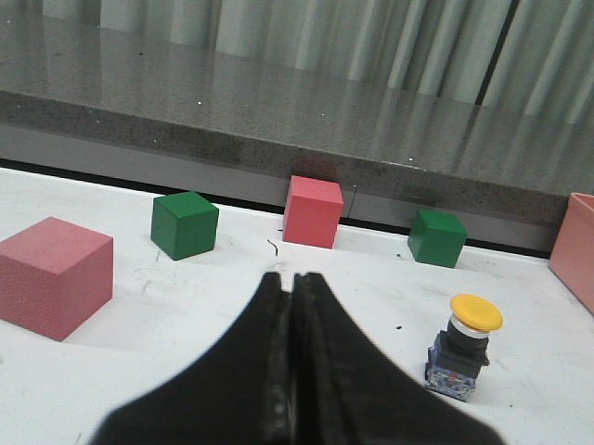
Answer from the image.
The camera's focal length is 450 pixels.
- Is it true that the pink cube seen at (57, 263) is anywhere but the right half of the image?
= yes
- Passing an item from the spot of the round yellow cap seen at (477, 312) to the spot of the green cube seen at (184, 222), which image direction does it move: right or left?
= left
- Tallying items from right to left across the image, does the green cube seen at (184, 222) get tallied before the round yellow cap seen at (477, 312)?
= no
